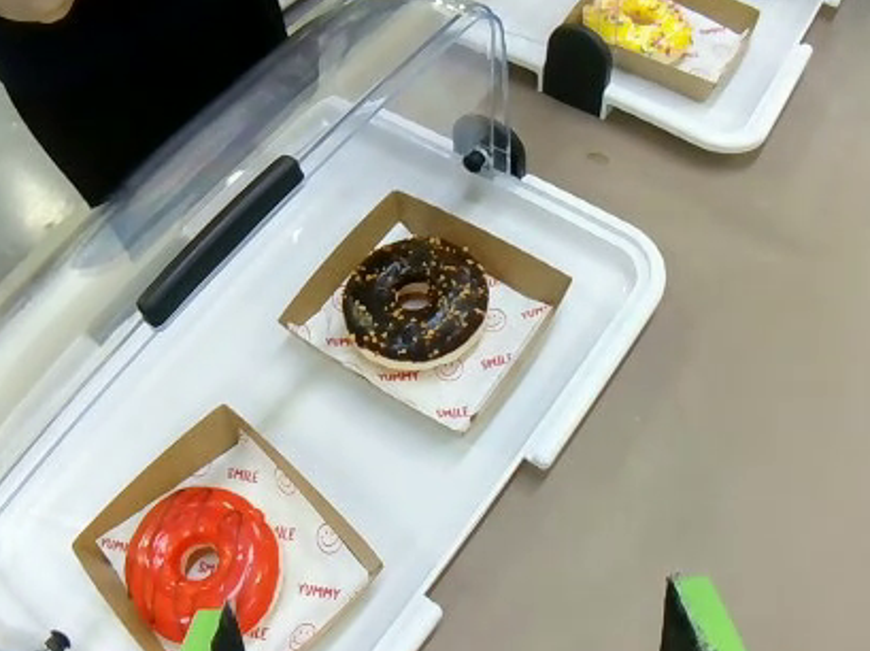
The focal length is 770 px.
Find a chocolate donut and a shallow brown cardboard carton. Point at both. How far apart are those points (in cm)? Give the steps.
Chocolate donut: pixel (415, 301), depth ≈ 48.5 cm
Shallow brown cardboard carton: pixel (215, 432), depth ≈ 45.5 cm
Gap in the image plane ≈ 14.6 cm
Depth gap = 48.5 - 45.5 = 3.0 cm
Straight-line distance = sqrt(gap in the image plane^2 + depth gap^2) = sqrt(14.6^2 + 3.0^2) = 14.9 cm
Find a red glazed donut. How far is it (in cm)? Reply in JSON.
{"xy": [192, 522], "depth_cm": 42.0}
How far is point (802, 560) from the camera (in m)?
0.425
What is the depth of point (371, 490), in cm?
45.6
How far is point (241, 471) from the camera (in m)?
0.461
